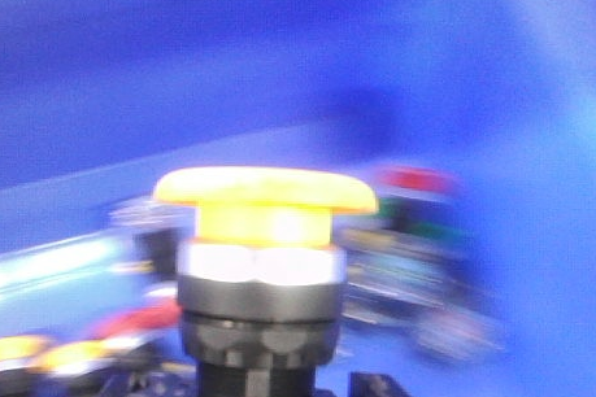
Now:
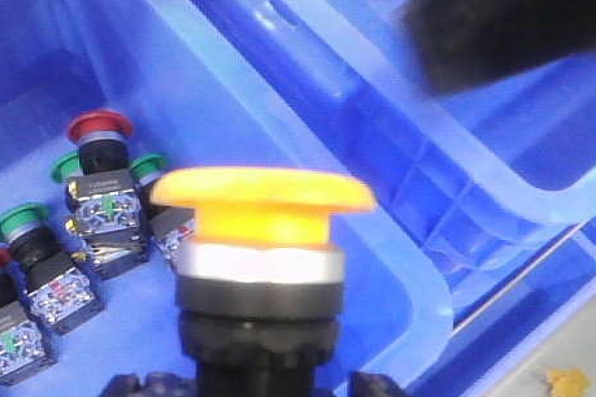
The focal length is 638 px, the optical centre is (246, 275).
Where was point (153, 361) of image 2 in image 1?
out of view
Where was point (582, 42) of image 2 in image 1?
out of view
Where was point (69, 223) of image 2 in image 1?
hidden
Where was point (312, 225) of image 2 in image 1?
moved
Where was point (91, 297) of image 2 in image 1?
hidden
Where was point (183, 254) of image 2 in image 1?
moved
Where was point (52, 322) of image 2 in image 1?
hidden
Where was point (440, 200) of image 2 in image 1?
out of view
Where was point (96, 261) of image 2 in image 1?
hidden
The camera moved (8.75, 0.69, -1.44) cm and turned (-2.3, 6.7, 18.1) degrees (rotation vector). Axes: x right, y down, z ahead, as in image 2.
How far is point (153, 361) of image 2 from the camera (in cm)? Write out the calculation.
In image 1: out of view, so can't triangulate
Depth by eye ≈ 39.4 cm
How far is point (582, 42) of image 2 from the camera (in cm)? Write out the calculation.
In image 1: out of view, so can't triangulate
Depth by eye ≈ 16.9 cm
